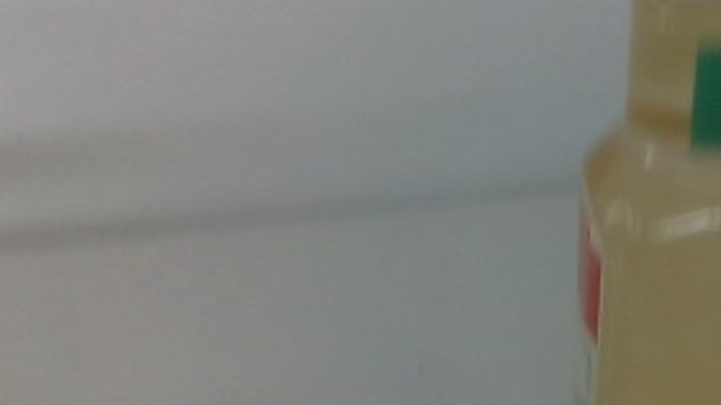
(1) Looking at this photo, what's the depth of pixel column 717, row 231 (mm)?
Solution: 271
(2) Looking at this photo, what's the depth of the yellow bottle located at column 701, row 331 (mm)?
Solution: 288
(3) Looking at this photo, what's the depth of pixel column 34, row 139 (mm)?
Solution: 512
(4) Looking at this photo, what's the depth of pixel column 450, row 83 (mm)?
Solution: 511
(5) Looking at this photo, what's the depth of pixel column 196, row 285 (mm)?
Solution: 514
